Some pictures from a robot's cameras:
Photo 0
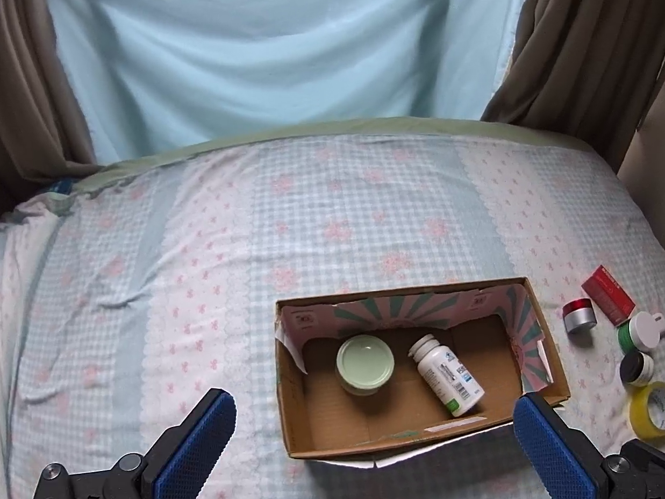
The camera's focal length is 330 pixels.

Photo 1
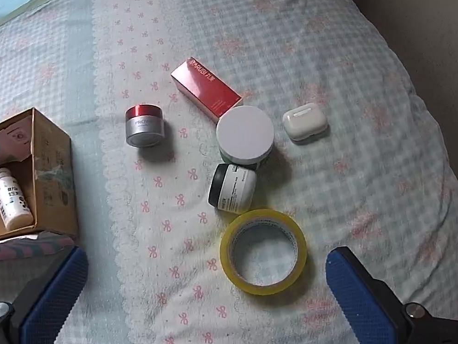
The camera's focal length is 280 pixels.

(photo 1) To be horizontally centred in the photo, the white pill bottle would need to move right.
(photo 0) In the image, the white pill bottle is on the right.
